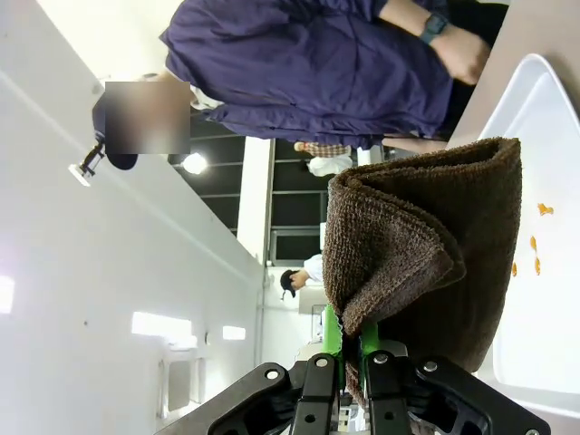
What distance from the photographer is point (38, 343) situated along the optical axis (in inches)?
53.33

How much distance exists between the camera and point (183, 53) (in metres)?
0.61

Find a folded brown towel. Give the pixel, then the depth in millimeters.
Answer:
(426,245), 97 millimeters

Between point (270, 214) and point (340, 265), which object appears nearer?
point (340, 265)

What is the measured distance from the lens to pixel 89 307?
1.82 m

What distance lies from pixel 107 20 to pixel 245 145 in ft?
15.98

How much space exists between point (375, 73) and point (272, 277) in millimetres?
5982

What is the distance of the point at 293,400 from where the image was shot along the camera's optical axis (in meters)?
0.09

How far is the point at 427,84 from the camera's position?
1.806 feet

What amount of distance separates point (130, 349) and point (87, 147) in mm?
1494

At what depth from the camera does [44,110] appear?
1.41 meters

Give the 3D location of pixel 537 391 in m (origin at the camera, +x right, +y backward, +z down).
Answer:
(0.272, -0.248, 0.176)

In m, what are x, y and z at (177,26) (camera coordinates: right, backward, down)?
(-0.222, -0.570, -0.413)

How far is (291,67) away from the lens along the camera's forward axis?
581mm

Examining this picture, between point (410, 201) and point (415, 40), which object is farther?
point (415, 40)

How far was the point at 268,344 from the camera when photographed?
5.95 metres

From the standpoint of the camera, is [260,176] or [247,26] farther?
[260,176]

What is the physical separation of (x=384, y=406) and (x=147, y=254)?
2.72 m
